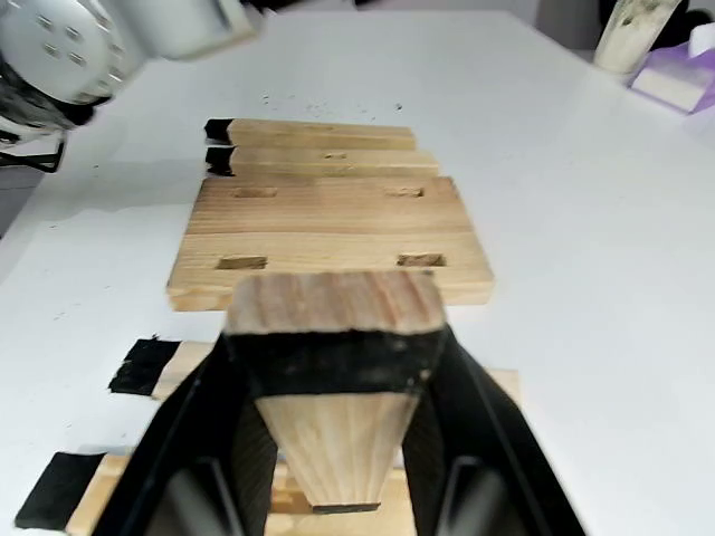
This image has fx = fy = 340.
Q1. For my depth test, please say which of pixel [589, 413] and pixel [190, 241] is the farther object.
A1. pixel [190, 241]

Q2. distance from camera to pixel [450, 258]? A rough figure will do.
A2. approximately 259 mm

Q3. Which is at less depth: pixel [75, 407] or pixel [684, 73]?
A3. pixel [75, 407]

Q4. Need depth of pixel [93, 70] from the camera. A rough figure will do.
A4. approximately 169 mm

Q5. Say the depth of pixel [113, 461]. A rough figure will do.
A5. approximately 179 mm

